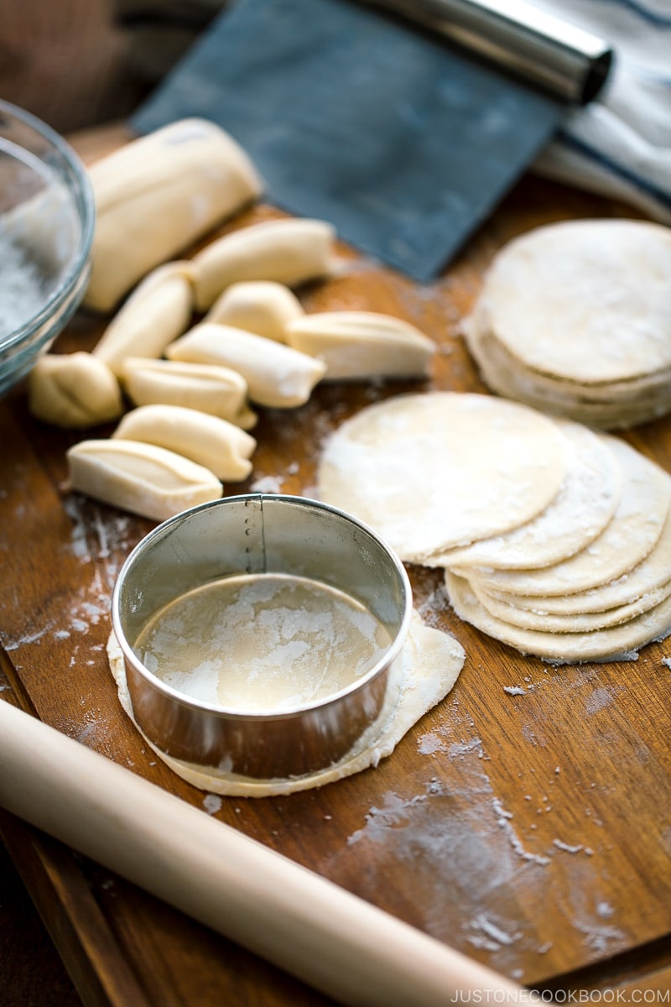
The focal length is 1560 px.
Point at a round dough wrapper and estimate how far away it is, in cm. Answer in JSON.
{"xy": [377, 744], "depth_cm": 46.8}
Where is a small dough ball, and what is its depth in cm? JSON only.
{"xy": [74, 391], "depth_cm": 55.2}
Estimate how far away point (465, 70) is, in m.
0.672
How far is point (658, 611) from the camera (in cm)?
49.9
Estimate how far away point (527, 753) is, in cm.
47.1
